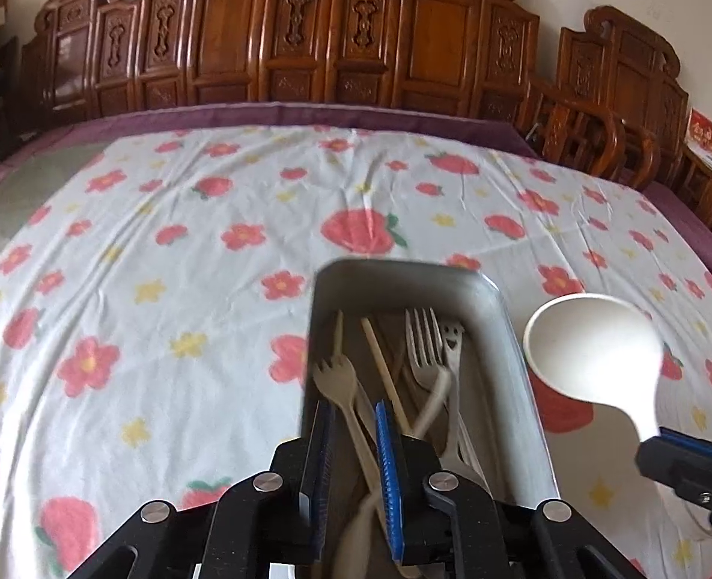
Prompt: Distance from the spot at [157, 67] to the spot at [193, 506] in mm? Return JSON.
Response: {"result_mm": 1406}

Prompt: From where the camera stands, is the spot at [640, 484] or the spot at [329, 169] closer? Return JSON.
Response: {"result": "spot at [640, 484]"}

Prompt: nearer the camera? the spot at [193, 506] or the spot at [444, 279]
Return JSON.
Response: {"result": "spot at [193, 506]"}

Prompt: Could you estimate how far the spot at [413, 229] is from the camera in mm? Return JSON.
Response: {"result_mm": 375}

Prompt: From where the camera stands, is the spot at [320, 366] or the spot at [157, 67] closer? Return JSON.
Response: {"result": "spot at [320, 366]"}

